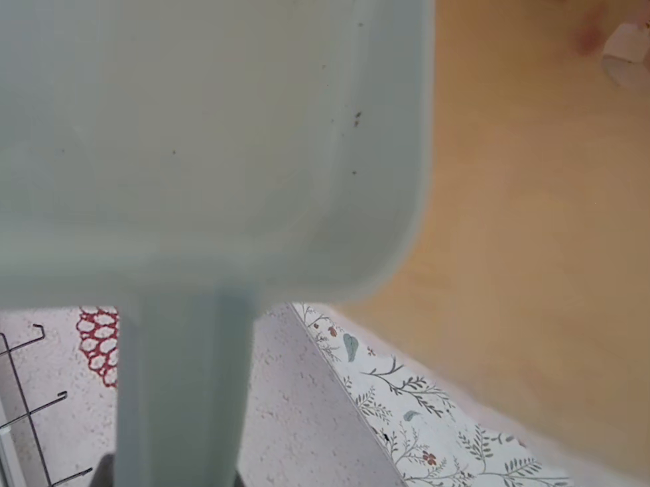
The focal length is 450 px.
What's farther from the viewpoint: the spot at pixel column 60, row 356 or the spot at pixel column 316, row 469?

spot at pixel column 316, row 469

I want to know how far the spot at pixel column 72, row 436 is from the camera. (Unit: centimetres)

41.3

Give me the depth of the spot at pixel column 300, row 447. (Unit: centimetres)

56.6

So is the spot at pixel column 403, row 433 further from the camera than 20 centimeters, would you say? (yes/no)

Yes.

How far does the spot at pixel column 420, row 449 lie from the point of view of this shot (centimetres)?

50.3

I'm checking: the spot at pixel column 365, row 341 further than 30 centimeters from the camera? (yes/no)

Yes.

Compute the norm of the vector from the spot at pixel column 420, row 449 to the spot at pixel column 365, row 341. (Unit: centimetres)

10.5

